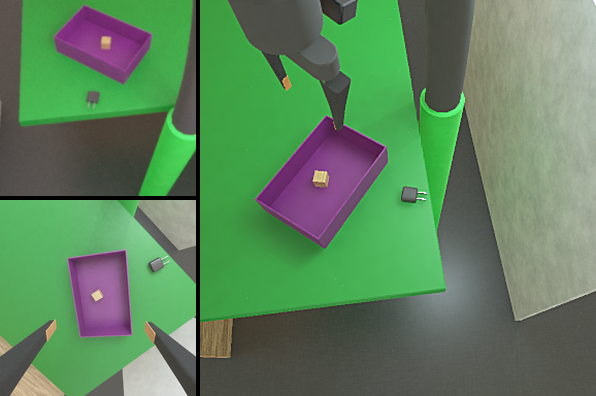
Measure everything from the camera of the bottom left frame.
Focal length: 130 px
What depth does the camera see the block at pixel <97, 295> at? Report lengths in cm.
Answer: 33.6
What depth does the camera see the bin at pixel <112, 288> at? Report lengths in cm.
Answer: 34.9
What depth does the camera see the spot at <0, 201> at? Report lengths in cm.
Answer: 34.1
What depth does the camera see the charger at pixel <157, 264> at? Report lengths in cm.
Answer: 30.8
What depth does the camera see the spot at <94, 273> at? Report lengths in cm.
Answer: 34.6
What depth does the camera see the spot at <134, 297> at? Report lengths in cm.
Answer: 34.9
